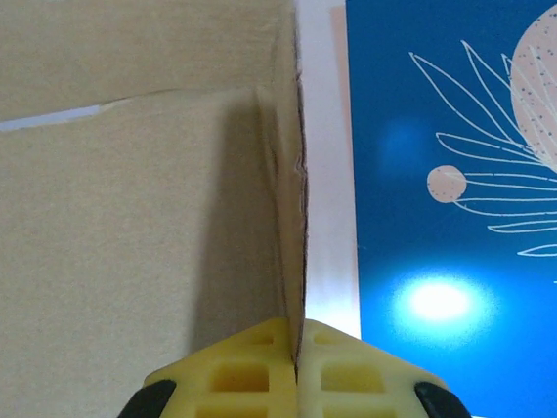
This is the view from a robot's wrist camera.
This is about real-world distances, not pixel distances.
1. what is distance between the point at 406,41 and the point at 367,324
around 28.7 cm
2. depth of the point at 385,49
around 36.8 cm
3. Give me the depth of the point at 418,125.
around 36.5 cm
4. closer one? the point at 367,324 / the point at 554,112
the point at 554,112
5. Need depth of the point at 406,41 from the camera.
around 36.1 cm
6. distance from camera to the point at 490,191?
around 35.0 cm
